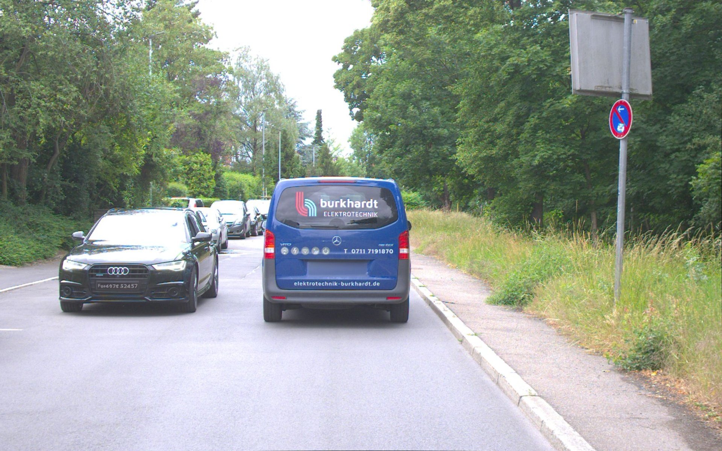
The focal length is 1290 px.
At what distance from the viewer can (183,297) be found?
17545 millimetres

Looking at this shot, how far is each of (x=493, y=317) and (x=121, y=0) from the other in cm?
2332

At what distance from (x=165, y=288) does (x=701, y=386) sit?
9.26 metres

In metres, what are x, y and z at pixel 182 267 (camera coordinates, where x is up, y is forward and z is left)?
(-0.64, 17.75, 2.42)

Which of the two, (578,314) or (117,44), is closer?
(578,314)

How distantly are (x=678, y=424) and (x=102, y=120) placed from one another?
30387 mm

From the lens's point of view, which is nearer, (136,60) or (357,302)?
(357,302)

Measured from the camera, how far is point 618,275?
15684 millimetres

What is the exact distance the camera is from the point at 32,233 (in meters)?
31.7

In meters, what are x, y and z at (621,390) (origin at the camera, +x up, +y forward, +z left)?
(-1.34, 10.29, -2.10)

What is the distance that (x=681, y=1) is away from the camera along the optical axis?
35770 millimetres

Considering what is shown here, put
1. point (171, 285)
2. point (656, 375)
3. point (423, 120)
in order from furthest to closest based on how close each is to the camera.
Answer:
point (423, 120) → point (171, 285) → point (656, 375)

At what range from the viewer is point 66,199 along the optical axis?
35.3 metres

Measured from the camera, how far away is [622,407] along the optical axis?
372 inches

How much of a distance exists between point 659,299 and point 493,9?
27069 millimetres

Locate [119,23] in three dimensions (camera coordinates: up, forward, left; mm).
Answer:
(5626, 36936, 6866)

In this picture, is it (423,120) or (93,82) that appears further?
(423,120)

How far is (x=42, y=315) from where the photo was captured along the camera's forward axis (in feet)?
57.8

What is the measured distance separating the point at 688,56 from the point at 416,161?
1764cm

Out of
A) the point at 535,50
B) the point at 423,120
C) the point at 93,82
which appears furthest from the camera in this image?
the point at 423,120

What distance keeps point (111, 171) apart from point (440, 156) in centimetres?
1896

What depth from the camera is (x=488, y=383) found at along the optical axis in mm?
11175

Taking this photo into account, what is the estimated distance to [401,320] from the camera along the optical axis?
50.0 feet
